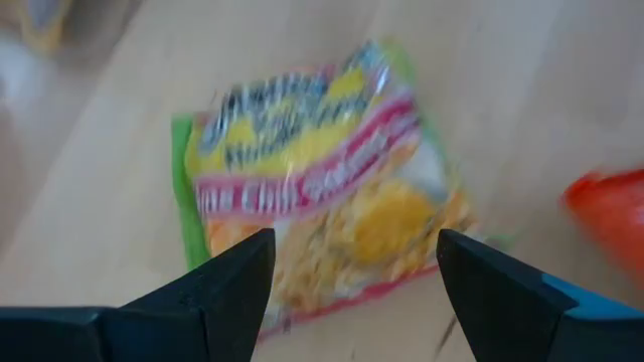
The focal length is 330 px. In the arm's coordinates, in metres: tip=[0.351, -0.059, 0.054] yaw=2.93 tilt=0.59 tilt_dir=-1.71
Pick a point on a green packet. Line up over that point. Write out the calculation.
Green packet: at (323, 201)
Where the gripper would land: (351, 245)
Gap right in the picture ≈ -0.012 m
Gap up in the picture ≈ 0.019 m
Picture right, in the arm's axes = (cos(yaw), sin(yaw)) = (cos(2.93), sin(2.93)) = (-0.978, 0.210)
Picture up, in the arm's axes = (-sin(yaw), cos(yaw)) = (-0.210, -0.978)
Move = gap right × picture right + gap up × picture up = -0.012 × (-0.978, 0.210) + 0.019 × (-0.210, -0.978) = (0.008, -0.021) m
Target = tip + move = (0.351, -0.059) + (0.008, -0.021) = (0.359, -0.080) m
Length of the move = √(0.008² + (-0.021)²) = 0.022 m
Lined up before the move (within 0.02 m)? 0.022 ≥ 0.02, so no
